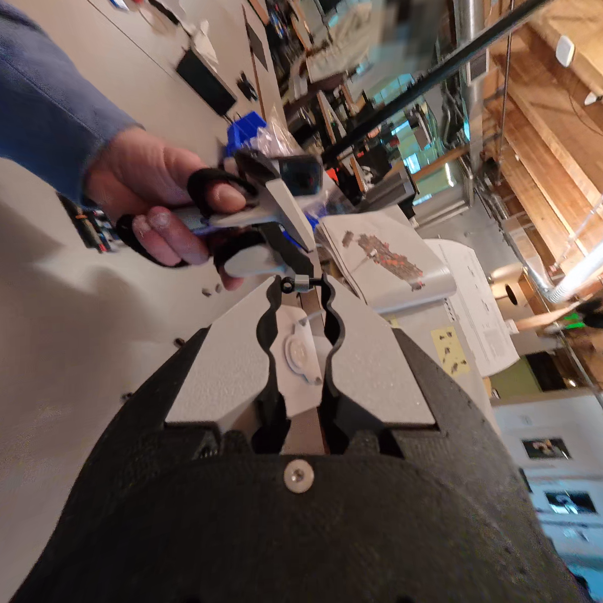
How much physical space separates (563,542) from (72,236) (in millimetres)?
8550

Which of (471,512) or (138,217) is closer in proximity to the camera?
(471,512)

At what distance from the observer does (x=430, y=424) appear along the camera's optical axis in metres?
0.063

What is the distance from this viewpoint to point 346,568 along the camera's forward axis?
0.128 feet

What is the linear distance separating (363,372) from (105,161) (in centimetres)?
23.8

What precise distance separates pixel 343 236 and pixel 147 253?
0.363m

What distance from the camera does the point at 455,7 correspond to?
3761mm

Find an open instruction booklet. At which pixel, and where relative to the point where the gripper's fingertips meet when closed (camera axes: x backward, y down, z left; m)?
(385,261), offset (-0.318, -0.060, -0.155)

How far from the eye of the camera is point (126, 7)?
0.490 metres

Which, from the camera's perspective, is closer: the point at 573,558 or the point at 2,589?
the point at 2,589

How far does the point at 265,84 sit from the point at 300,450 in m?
1.299

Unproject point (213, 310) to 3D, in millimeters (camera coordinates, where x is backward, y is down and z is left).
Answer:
(-411, 14, 143)

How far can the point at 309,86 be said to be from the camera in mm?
1834

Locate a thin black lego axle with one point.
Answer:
(316, 282)

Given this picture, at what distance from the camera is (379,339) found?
0.291ft

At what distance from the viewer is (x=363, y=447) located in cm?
5.7

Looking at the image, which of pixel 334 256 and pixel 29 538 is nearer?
pixel 29 538

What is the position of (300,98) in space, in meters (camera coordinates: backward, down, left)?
(-1.870, -1.503, 0.006)

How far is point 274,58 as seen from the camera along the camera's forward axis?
3399 mm
